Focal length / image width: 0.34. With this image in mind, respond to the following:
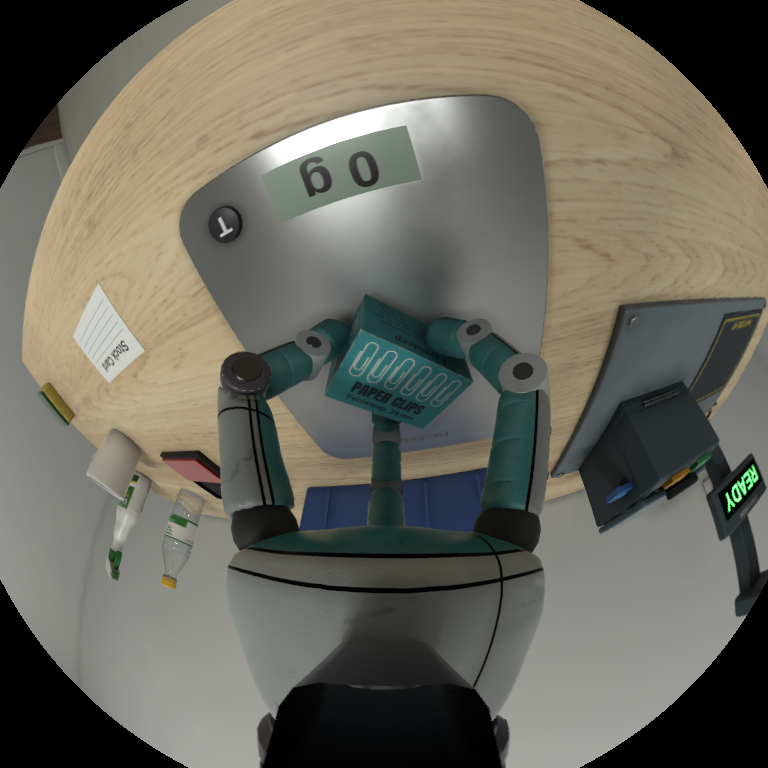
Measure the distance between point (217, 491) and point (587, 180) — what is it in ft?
1.880

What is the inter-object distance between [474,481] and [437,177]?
0.272 meters

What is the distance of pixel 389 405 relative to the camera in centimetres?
11.5

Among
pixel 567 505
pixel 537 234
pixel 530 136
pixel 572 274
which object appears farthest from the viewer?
pixel 567 505

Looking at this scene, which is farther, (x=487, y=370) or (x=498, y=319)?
(x=498, y=319)

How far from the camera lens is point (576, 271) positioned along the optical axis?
0.113 meters

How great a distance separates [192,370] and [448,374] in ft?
0.637

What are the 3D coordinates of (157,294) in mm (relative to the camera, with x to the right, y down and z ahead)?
(-155, -61, 122)

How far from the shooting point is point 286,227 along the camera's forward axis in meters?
0.090

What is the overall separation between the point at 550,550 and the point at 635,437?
0.999ft

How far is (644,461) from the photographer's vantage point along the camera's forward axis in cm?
13.9

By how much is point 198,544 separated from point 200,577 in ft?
0.326

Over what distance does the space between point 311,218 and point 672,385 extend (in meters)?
0.362

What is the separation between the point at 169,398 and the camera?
0.197 meters

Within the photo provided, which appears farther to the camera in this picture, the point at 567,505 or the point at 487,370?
the point at 567,505

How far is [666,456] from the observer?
0.122 meters

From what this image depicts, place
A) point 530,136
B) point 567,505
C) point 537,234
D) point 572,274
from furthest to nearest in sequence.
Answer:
point 567,505
point 572,274
point 537,234
point 530,136

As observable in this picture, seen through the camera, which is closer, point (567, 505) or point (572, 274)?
point (572, 274)

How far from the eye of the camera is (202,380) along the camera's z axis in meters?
0.179

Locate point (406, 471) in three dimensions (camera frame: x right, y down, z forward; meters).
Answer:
(0.025, 0.095, 0.272)

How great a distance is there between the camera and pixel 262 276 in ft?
0.347

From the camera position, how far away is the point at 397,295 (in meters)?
0.114

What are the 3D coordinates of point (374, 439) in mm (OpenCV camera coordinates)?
(-5, 28, 128)
